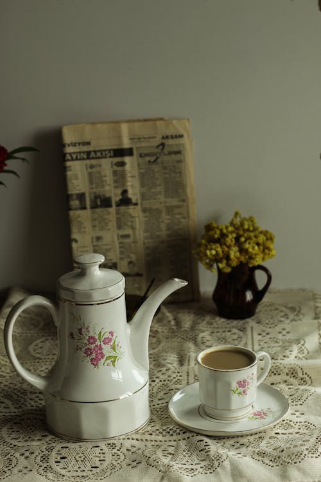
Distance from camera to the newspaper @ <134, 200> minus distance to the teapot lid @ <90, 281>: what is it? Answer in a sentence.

Along the viewing axis, the newspaper @ <134, 200> lies beyond the teapot lid @ <90, 281> by 0.48 m.

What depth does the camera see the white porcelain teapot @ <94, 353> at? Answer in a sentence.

From the lens, the white porcelain teapot @ <94, 353> is about 1.21 m away.

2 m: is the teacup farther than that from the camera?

Nope.

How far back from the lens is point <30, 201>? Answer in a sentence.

Looking through the camera, point <30, 201> is about 1.71 m away.

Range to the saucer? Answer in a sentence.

In camera coordinates, the saucer has a depth of 1.24 m.

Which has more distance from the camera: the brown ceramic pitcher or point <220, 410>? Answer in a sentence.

Between point <220, 410> and the brown ceramic pitcher, the more distant from the lens is the brown ceramic pitcher.

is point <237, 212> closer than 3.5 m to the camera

Yep.

